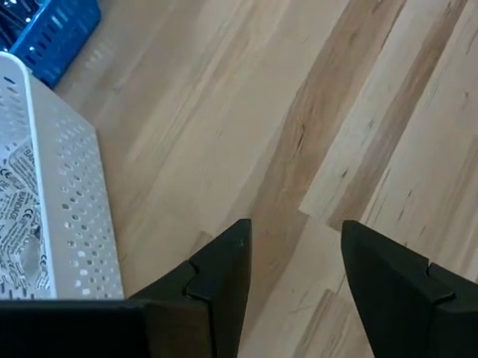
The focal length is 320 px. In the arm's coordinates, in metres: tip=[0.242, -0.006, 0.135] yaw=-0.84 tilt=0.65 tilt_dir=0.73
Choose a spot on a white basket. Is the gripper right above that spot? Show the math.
White basket: pixel (5, 200)
Where the gripper would land: (279, 260)
Gap right in the image: about -0.204 m
Gap up in the image: about 0.042 m
Image right, in the arm's axes = (cos(yaw), sin(yaw)) = (cos(-0.84), sin(-0.84)) = (0.667, -0.745)
Image up, in the arm's axes = (-sin(yaw), cos(yaw)) = (0.745, 0.667)
Move = gap right * image right + gap up * image up = -0.204 * (0.667, -0.745) + 0.042 * (0.745, 0.667) = (-0.105, 0.180) m
Goal = tip + move = (0.242, -0.006) + (-0.105, 0.180) = (0.137, 0.174) m
Length of the move = sqrt((-0.105)^2 + 0.180^2) = 0.208 m
Lined up (within 0.02 m)? 0.208 >= 0.02, so no
